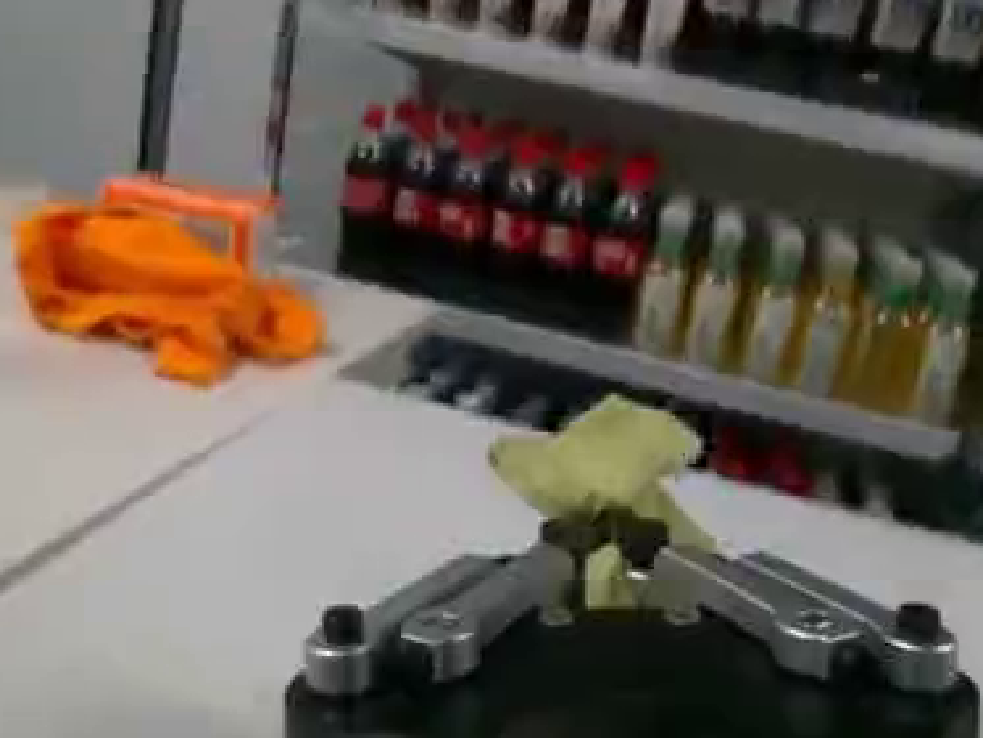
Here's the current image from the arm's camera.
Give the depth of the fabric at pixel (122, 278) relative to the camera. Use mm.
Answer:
683 millimetres.
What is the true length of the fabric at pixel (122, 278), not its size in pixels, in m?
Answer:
0.242 metres.
